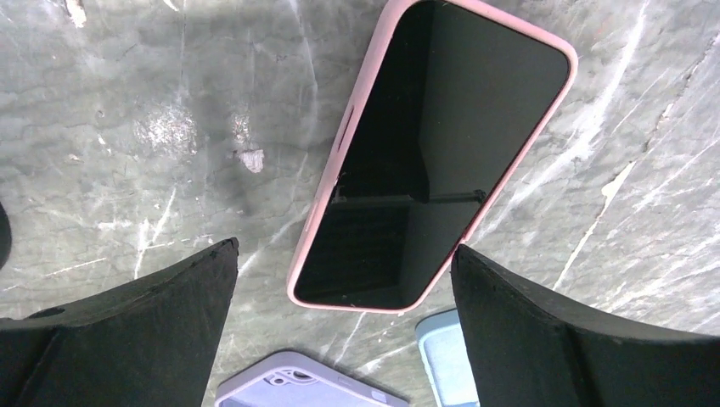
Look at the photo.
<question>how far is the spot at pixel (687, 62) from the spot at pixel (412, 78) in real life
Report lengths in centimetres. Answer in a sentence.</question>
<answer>It's about 11.9 cm.</answer>
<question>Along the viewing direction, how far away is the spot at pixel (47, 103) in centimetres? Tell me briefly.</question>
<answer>12.0 cm or so.</answer>
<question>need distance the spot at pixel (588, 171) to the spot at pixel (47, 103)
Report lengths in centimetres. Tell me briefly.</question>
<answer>Around 22.3 cm.</answer>
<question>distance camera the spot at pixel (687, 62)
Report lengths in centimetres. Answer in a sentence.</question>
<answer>It's roughly 14.7 cm from the lens.</answer>
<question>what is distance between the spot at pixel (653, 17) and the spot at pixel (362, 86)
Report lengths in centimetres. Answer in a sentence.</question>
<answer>The distance is about 11.1 cm.</answer>
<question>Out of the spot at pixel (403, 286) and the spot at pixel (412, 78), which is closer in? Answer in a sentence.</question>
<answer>The spot at pixel (412, 78) is closer to the camera.</answer>
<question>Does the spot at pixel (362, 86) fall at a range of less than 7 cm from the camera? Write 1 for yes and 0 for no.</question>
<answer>0</answer>
